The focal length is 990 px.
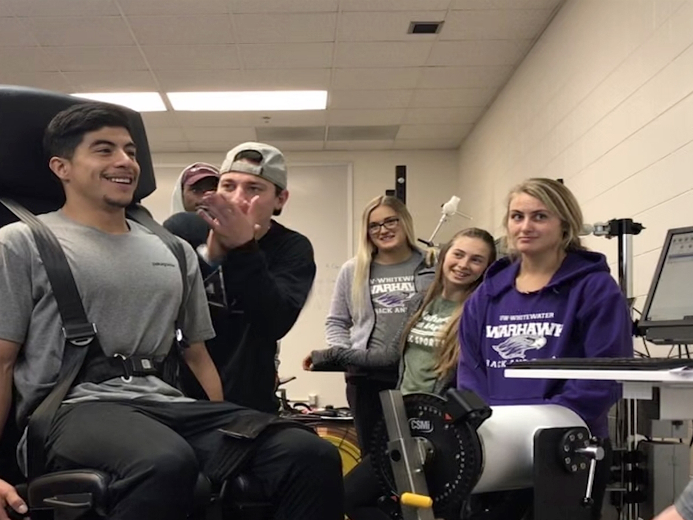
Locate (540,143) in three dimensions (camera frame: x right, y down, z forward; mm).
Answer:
(1107, -671, 5753)

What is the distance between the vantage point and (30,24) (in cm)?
518

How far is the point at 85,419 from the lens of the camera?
180 cm

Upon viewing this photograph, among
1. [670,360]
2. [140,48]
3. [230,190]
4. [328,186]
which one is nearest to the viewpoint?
[670,360]

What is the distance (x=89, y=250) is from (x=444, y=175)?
691 centimetres

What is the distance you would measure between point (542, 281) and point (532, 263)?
0.23 ft

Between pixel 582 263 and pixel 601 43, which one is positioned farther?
pixel 601 43

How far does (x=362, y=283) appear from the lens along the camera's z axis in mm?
3861

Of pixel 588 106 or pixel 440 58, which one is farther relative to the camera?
pixel 440 58

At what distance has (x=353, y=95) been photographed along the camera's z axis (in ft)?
22.5

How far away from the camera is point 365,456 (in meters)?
3.33

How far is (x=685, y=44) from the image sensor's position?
139 inches

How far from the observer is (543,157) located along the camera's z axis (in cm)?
568

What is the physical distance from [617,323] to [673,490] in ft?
1.78

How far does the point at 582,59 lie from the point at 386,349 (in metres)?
1.99

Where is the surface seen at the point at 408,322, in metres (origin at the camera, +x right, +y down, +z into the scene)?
(0.21, 0.22, 3.45)

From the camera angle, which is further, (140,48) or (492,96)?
(492,96)

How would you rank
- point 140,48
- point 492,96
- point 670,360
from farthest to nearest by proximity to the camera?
point 492,96
point 140,48
point 670,360

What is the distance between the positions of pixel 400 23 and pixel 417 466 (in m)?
3.52

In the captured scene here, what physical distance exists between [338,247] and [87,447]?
274 inches

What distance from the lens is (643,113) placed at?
3995mm

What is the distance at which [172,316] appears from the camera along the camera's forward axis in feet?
6.96

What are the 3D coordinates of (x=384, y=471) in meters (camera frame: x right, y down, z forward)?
(0.09, 0.50, 2.35)
